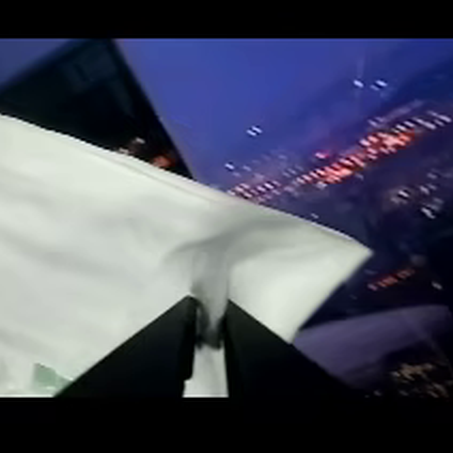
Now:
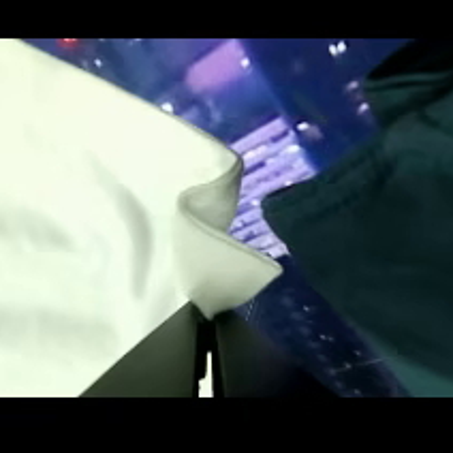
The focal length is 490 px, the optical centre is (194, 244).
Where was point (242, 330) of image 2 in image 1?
on the gripper
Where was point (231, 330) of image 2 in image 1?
on the gripper
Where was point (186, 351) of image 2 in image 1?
on the gripper
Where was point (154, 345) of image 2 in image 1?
on the gripper
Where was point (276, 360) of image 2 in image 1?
on the gripper
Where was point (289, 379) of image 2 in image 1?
on the gripper
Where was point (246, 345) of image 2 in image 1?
on the gripper
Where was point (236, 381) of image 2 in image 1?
on the gripper
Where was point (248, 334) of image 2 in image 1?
on the gripper
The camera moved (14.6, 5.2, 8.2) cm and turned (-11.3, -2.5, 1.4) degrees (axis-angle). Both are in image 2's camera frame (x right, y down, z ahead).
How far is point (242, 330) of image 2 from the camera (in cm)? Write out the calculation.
In image 1: it moves with the camera, so can't triangulate
Estimated depth ≈ 13.4 cm
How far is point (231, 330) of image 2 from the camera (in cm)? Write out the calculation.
In image 1: it moves with the camera, so can't triangulate
Estimated depth ≈ 13.4 cm
